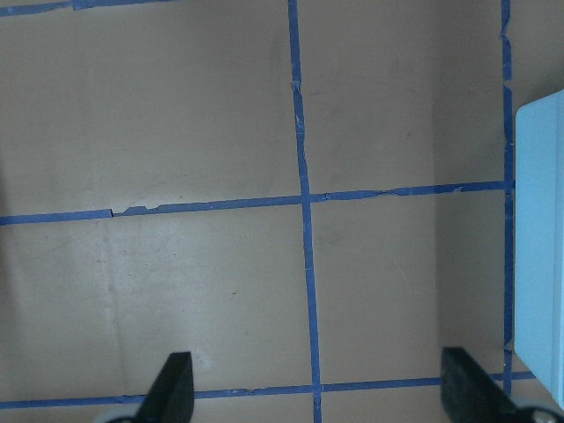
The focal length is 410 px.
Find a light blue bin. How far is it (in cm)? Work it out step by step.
Position in the image: (539, 222)
Endpoints: (539, 100), (539, 379)
Size in the image = 379 - 100 = 279 px
True size ≈ 29.8 cm
Distance from the camera = focal length · true size / size in the image = 410 · 29.8 / 279 = 43.8 cm
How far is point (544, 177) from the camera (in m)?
0.42
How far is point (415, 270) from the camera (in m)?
0.49
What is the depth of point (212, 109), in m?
0.47
